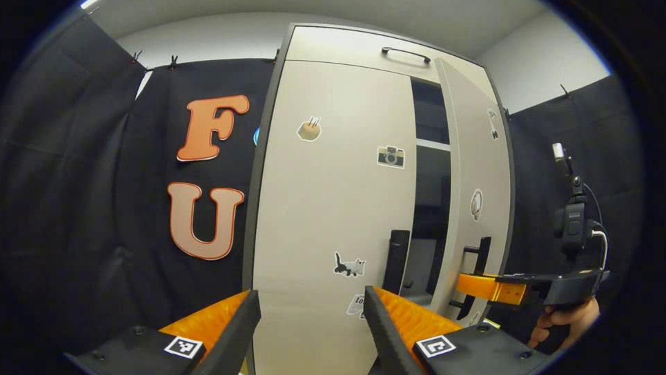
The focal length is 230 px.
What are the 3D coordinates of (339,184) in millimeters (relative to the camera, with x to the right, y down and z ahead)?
(10, -6, 351)

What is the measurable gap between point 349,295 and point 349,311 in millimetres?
36

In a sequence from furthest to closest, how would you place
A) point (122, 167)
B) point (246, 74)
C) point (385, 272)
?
point (246, 74)
point (122, 167)
point (385, 272)

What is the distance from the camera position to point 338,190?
349 mm

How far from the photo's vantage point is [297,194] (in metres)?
0.342

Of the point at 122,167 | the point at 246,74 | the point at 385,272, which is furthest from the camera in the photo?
the point at 246,74

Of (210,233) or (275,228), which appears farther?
(210,233)

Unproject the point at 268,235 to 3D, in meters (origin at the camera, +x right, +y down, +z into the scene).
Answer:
(-0.100, 0.087, 0.329)

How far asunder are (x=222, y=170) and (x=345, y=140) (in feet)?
1.941

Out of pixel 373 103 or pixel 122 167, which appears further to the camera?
pixel 122 167

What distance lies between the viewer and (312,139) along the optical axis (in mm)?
356

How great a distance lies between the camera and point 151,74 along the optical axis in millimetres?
680

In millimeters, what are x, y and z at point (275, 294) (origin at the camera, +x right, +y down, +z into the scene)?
(-93, 203, 319)

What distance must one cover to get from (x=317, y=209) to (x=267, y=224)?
0.084 meters

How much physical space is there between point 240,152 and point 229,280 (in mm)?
570

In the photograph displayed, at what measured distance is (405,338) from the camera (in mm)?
79

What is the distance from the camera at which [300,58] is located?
380 millimetres

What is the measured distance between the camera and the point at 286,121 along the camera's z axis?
0.355 metres

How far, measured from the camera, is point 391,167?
1.190 feet

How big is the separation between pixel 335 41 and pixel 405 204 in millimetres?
421

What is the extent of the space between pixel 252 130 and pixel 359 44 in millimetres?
571

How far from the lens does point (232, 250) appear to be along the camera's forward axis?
0.733 m

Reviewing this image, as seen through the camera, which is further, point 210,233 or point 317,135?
point 210,233
